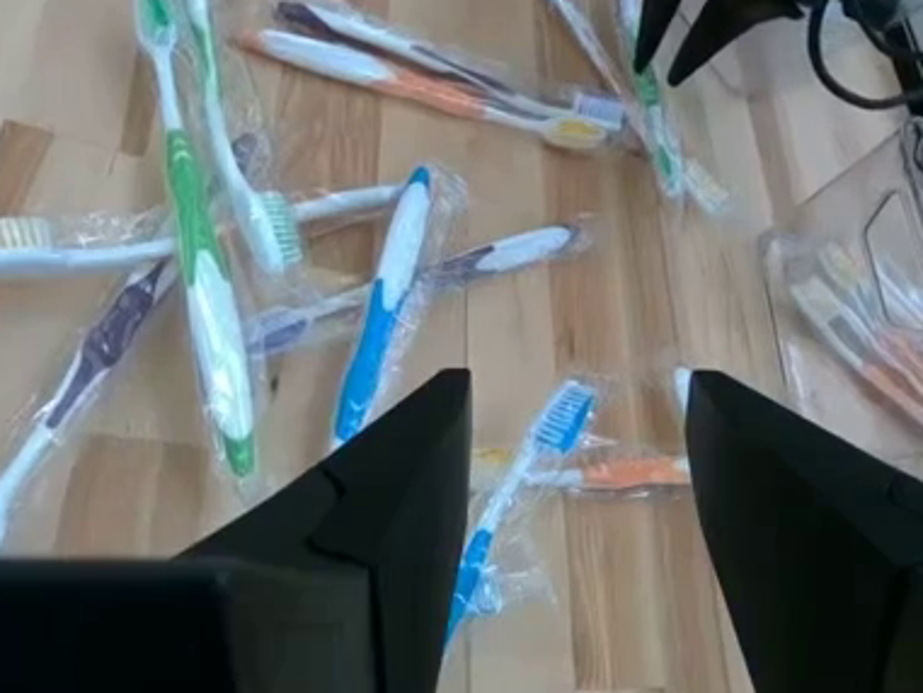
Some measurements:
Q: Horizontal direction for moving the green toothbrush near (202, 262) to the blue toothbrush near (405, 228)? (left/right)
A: right
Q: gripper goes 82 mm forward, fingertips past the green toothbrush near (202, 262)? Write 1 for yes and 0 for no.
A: 0
